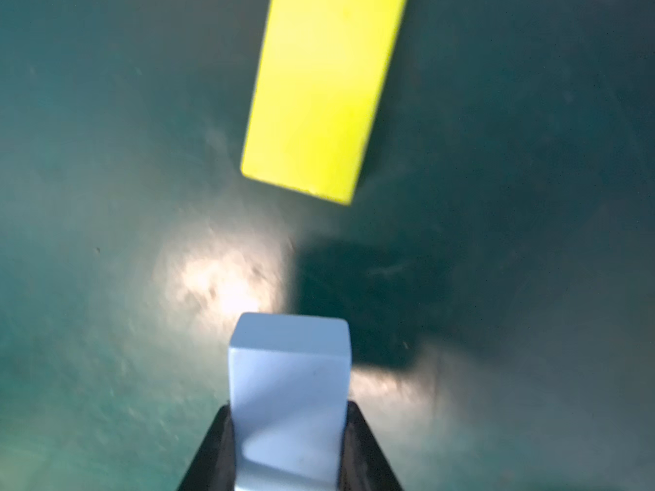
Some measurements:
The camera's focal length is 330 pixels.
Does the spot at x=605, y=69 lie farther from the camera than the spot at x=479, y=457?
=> No
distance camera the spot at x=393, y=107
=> Roughly 0.092 metres.
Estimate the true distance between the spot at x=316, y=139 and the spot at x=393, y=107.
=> approx 0.025 metres
